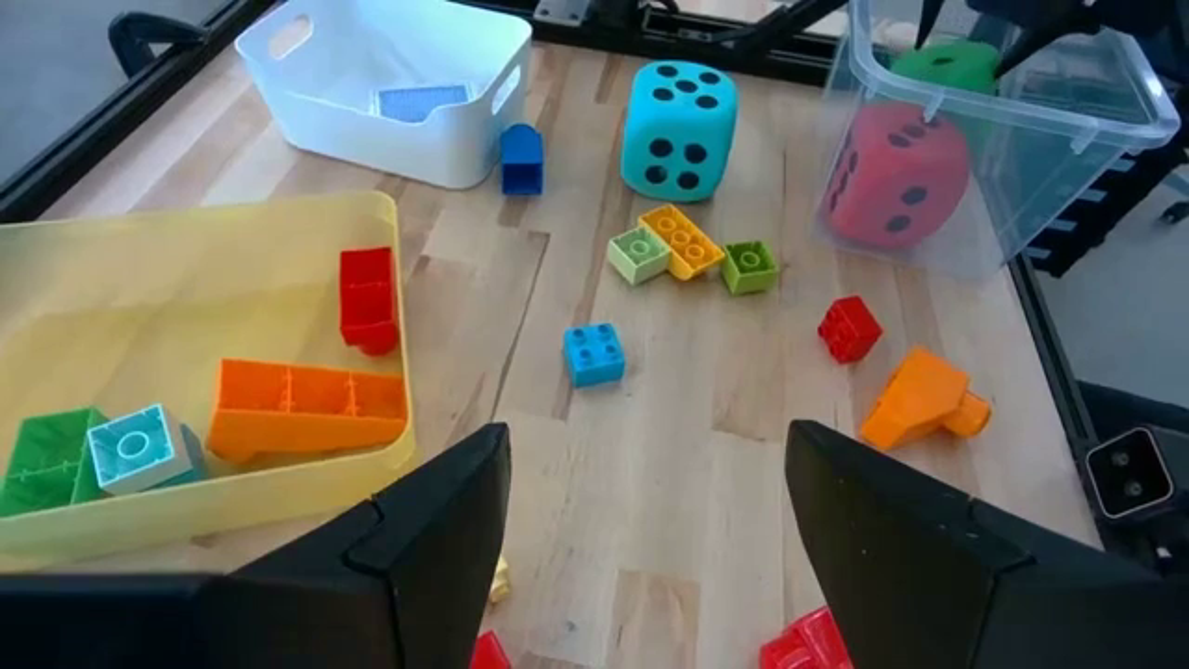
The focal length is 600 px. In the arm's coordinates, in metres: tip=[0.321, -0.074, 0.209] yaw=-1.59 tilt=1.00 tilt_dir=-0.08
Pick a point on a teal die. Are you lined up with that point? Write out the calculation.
Teal die: pixel (682, 104)
Where the gripper would land if lowered straight down: (579, 660)
Offset right in the picture ≈ 0.061 m
Offset up in the picture ≈ 0.351 m
Picture right, in the arm's axes = (cos(yaw), sin(yaw)) = (cos(-1.59), sin(-1.59)) = (-0.019, -1.000)
Picture up, in the arm's axes = (-sin(yaw), cos(yaw)) = (1.000, -0.019)
Move = offset right · picture right + offset up · picture up = 0.061 · (-0.019, -1.000) + 0.351 · (1.000, -0.019) = (0.350, -0.068) m
Target = tip + move = (0.321, -0.074) + (0.350, -0.068) = (0.671, -0.142) m
Length of the move = √(0.350² + (-0.068)²) = 0.357 m
Lined up (within 0.02 m)? 0.357 ≥ 0.02, so no
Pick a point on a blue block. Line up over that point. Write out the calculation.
Blue block: pixel (591, 350)
Where the gripper would land if lowered straight down: (579, 660)
Offset right in the picture ≈ 0.002 m
Offset up in the picture ≈ 0.171 m
Picture right, in the arm's axes = (cos(yaw), sin(yaw)) = (cos(-1.59), sin(-1.59)) = (-0.019, -1.000)
Picture up, in the arm's axes = (-sin(yaw), cos(yaw)) = (1.000, -0.019)
Move = offset right · picture right + offset up · picture up = 0.002 · (-0.019, -1.000) + 0.171 · (1.000, -0.019) = (0.171, -0.005) m
Target = tip + move = (0.321, -0.074) + (0.171, -0.005) = (0.492, -0.079) m
Length of the move = √(0.171² + (-0.005)²) = 0.171 m
Lined up already (within 0.02 m)? 0.171 ≥ 0.02, so no
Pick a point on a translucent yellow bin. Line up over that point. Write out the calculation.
Translucent yellow bin: pixel (145, 296)
Where the gripper would land if lowered straight down: (579, 660)
Offset right in the picture ≈ -0.292 m
Offset up in the picture ≈ 0.207 m
Picture right, in the arm's axes = (cos(yaw), sin(yaw)) = (cos(-1.59), sin(-1.59)) = (-0.019, -1.000)
Picture up, in the arm's axes = (-sin(yaw), cos(yaw)) = (1.000, -0.019)
Move = offset right · picture right + offset up · picture up = -0.292 · (-0.019, -1.000) + 0.207 · (1.000, -0.019) = (0.213, 0.288) m
Target = tip + move = (0.321, -0.074) + (0.213, 0.288) = (0.534, 0.214) m
Length of the move = √(0.213² + 0.288²) = 0.358 m
Lined up already (within 0.02 m)? 0.358 ≥ 0.02, so no
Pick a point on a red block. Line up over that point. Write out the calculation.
Red block: pixel (848, 331)
Where the gripper would land if lowered straight down: (579, 660)
Offset right in the picture ≈ 0.169 m
Offset up in the picture ≈ 0.191 m
Picture right, in the arm's axes = (cos(yaw), sin(yaw)) = (cos(-1.59), sin(-1.59)) = (-0.019, -1.000)
Picture up, in the arm's axes = (-sin(yaw), cos(yaw)) = (1.000, -0.019)
Move = offset right · picture right + offset up · picture up = 0.169 · (-0.019, -1.000) + 0.191 · (1.000, -0.019) = (0.188, -0.173) m
Target = tip + move = (0.321, -0.074) + (0.188, -0.173) = (0.509, -0.247) m
Length of the move = √(0.188² + (-0.173)²) = 0.255 m
Lined up already (within 0.02 m)? 0.255 ≥ 0.02, so no
